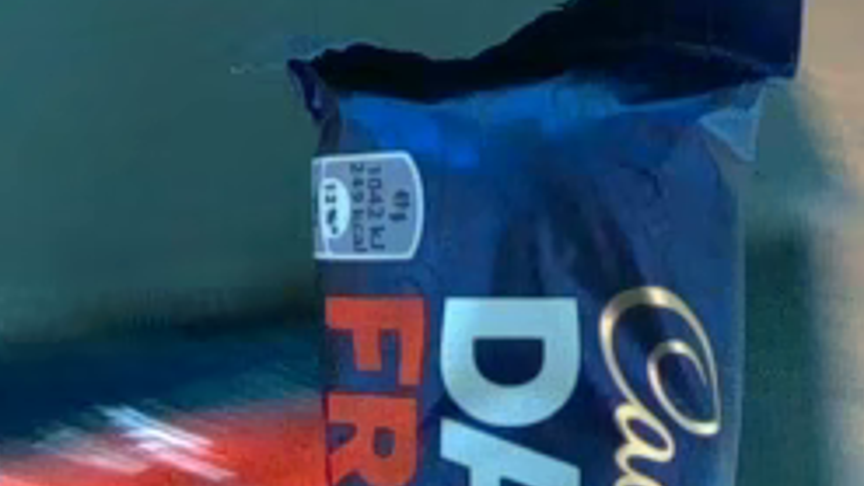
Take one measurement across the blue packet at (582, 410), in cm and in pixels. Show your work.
Actual size ≈ 2.8 cm
Endpoints: (327, 410), (736, 410)
Apparent size = 736 - 327 = 409 px
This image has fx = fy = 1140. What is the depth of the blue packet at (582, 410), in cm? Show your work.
Depth = focal length * actual size / apparent size = 1140 * 2.8 / 409 = 7.8 cm
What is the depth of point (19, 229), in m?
0.22
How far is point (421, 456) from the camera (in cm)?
7.5
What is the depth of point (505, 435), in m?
0.07
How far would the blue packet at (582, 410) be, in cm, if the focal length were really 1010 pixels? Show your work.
Depth = focal length * actual size / apparent size = 1010 * 2.8 / 409 = 6.9 cm
